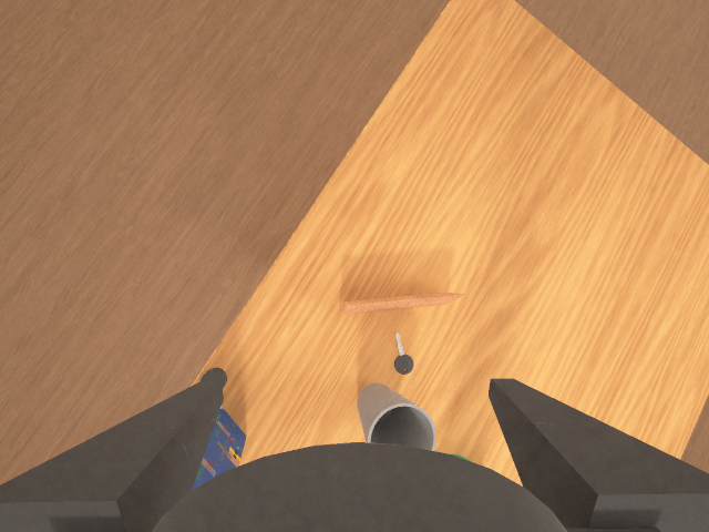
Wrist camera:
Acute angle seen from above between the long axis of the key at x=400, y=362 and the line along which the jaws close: 70°
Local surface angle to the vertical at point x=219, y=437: 0°
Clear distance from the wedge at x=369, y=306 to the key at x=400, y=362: 2.8 centimeters
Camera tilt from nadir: 11°
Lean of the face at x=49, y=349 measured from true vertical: 90°
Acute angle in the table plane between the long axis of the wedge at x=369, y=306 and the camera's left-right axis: 5°
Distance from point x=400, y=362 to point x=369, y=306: 9.2 centimeters
